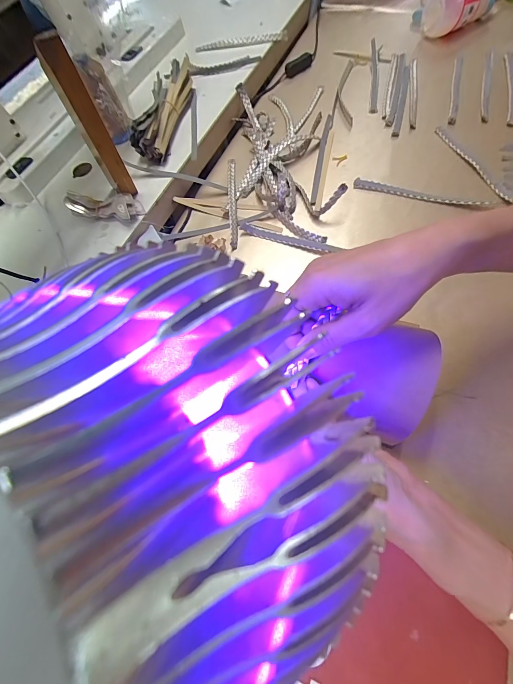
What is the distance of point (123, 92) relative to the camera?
1.627ft

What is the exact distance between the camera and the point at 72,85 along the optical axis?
13.04 inches

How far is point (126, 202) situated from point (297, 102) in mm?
433

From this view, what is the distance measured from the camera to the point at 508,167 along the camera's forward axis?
438 mm

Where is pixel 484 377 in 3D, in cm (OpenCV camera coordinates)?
(25.2, 3.9, 33.3)

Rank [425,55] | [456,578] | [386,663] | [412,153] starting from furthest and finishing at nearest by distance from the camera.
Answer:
1. [425,55]
2. [412,153]
3. [386,663]
4. [456,578]

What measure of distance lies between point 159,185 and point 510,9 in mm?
788

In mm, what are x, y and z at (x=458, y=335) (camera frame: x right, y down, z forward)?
(238, -8, 355)

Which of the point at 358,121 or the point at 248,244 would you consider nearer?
the point at 248,244

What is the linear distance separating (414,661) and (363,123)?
698 millimetres

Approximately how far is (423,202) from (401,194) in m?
0.033

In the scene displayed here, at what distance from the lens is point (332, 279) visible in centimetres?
19.9

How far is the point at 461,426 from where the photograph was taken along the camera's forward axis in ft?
1.031

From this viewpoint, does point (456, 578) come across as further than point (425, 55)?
No

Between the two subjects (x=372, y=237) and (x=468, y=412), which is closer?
(x=468, y=412)

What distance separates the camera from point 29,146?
536mm

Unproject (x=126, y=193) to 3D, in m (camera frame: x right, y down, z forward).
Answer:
(-0.199, -0.226, 0.460)

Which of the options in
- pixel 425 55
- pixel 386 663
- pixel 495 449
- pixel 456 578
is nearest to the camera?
pixel 456 578

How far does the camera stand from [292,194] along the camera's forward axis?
0.451 m

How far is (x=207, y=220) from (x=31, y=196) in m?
0.280

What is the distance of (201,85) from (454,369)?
2.265ft

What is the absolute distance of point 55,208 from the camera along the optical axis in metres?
0.470

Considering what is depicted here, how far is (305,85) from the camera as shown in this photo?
58.9 cm
